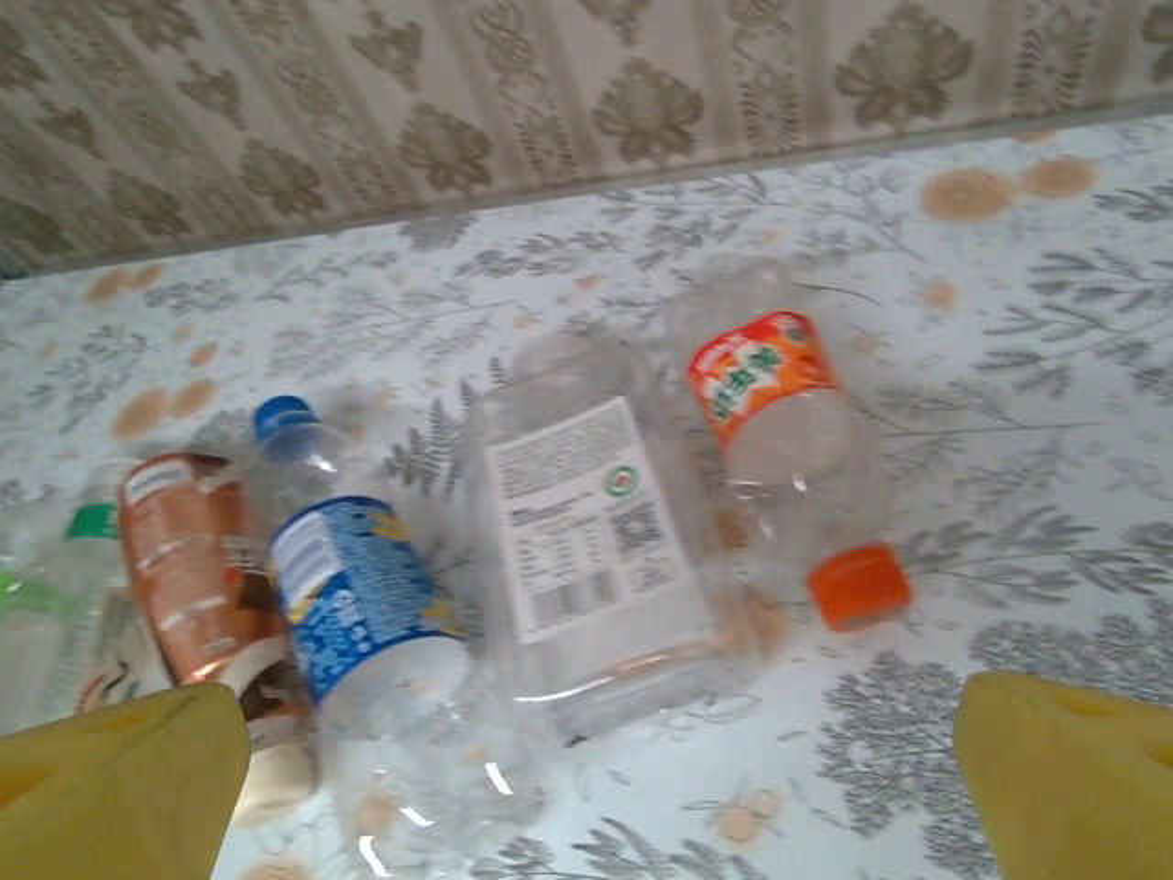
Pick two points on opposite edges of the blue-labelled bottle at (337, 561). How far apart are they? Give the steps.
Actual size ≈ 5.1 cm
Opposite edges: (278, 584), (406, 535)
Size in the image = √((406 - 278)² + (584 - 535)²) = 137 px
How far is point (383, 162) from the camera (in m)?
0.496
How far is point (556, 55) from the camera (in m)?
0.409
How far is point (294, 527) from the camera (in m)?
0.282
